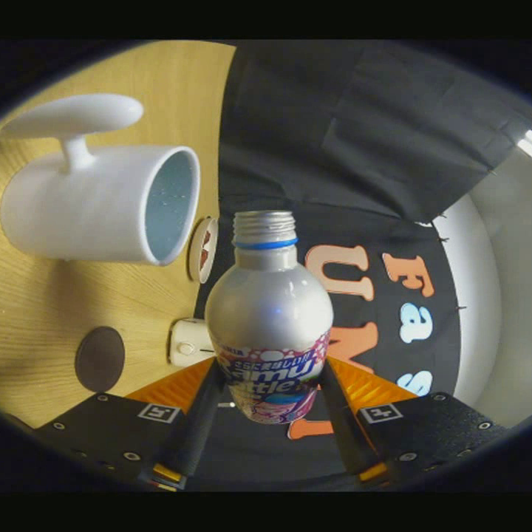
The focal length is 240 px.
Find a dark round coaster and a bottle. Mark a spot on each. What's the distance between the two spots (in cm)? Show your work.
Dark round coaster: at (100, 355), depth ≈ 19.8 cm
Bottle: at (267, 315), depth ≈ 9.8 cm
Difference across the image ≈ 19.2 cm
Depth difference = 19.8 - 9.8 = 10.0 cm
Total distance = √(difference across the image² + depth difference²) = √(19.2² + 10.0²) = 21.6 cm
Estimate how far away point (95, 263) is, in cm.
19.0
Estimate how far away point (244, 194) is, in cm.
93.6
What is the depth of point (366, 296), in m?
0.917
